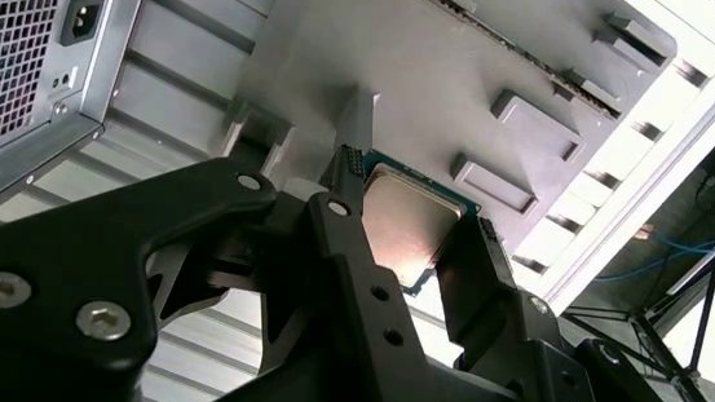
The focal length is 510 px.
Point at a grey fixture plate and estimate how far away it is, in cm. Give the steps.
Pixel: (341, 30)
Edges: (270, 16), (620, 121)
Span in the image = sqrt((620 - 270)^2 + (121 - 16)^2) = 365 px
Actual span ≈ 20.9 cm
Depth = focal length * actual span / span in the image = 510 * 20.9 / 365 = 29.2 cm
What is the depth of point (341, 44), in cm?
29.6
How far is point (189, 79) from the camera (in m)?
0.312
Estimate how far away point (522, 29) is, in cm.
29.2
